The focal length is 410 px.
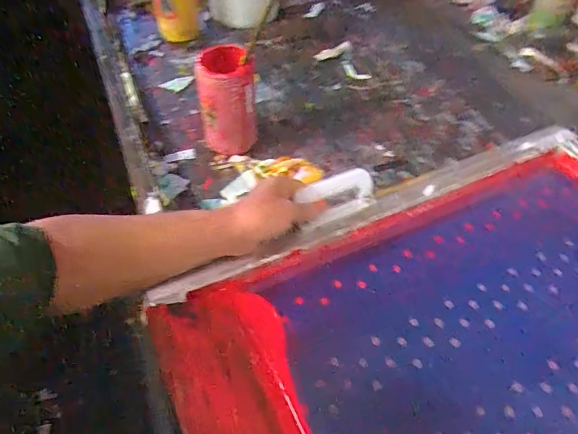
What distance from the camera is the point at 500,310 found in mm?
530

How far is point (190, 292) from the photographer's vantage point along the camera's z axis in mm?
493

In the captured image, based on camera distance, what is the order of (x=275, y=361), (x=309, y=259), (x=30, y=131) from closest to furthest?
(x=275, y=361) → (x=309, y=259) → (x=30, y=131)

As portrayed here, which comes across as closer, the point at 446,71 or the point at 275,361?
the point at 275,361

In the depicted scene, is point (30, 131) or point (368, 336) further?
point (30, 131)

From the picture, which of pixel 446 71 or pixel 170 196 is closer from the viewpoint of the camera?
pixel 170 196

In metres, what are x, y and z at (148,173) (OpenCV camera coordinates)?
(-0.261, -0.081, 0.750)

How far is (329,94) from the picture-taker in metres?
0.912

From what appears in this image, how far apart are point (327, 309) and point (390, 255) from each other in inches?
4.82

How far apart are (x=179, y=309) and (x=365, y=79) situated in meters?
0.695

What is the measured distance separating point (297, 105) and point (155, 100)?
33.0cm

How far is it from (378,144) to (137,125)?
485 mm

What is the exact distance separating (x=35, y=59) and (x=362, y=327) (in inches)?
22.95

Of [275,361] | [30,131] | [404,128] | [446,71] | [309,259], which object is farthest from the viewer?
[446,71]

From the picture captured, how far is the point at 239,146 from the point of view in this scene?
2.469 ft

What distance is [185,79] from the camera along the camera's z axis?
0.885 m

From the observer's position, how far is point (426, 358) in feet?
1.578

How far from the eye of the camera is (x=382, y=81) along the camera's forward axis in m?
0.918

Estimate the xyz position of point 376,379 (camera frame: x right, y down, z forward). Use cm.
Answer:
(9.8, 18.2, 46.5)

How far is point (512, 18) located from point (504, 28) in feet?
0.133

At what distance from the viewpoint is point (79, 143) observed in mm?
651

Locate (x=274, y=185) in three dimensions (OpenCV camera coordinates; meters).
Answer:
(-0.019, -0.038, 0.506)

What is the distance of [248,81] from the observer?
658mm
